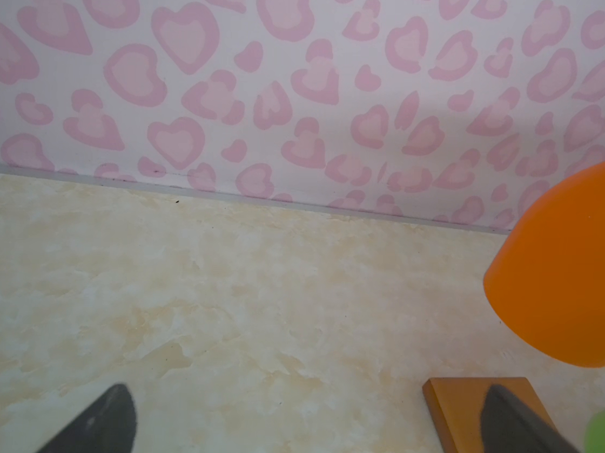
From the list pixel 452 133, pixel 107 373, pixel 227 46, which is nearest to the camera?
pixel 107 373

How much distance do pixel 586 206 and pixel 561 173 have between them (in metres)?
0.508

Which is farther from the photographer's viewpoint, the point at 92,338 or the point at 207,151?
the point at 207,151

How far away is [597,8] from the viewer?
0.450 m

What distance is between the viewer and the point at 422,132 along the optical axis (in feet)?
1.735

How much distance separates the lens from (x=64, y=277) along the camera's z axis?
364 millimetres

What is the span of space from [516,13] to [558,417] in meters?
0.443

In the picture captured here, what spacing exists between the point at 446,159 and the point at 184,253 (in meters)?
0.410

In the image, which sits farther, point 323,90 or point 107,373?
point 323,90

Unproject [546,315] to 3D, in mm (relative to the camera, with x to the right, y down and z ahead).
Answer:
(147, 49, 223)

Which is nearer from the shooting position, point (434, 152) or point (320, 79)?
point (320, 79)

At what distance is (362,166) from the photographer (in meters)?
0.552

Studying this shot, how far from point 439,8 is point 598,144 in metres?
0.376

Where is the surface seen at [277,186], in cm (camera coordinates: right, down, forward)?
(-3.9, -5.9, 55.2)

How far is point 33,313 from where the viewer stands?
1.093ft

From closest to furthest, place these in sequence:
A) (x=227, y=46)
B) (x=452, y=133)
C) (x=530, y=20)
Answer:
(x=227, y=46) < (x=530, y=20) < (x=452, y=133)

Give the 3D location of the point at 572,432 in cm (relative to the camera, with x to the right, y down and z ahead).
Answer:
(28.0, 19.8, 39.1)

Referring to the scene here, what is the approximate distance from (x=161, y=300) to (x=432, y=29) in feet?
1.426

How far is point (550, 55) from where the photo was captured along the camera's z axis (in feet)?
1.577

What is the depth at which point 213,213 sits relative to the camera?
0.483m

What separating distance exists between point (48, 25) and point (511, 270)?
493 mm

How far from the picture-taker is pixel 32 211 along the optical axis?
1.343 feet

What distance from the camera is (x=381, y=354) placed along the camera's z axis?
0.398 m
